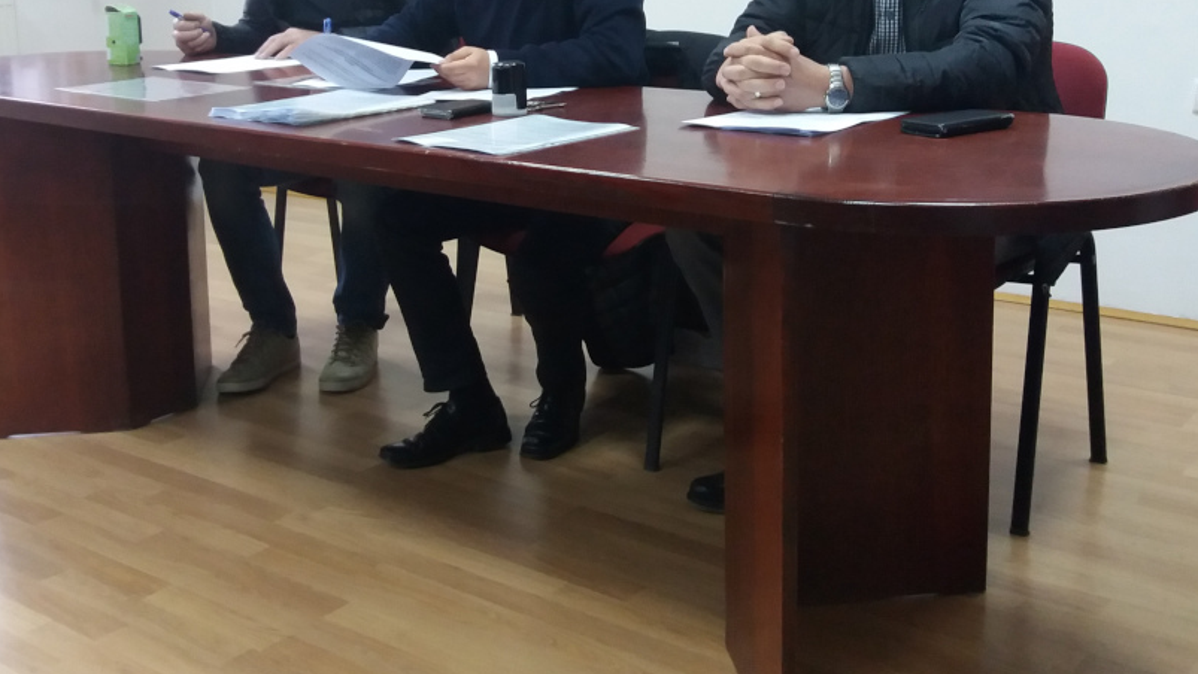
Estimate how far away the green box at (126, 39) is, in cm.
341.8
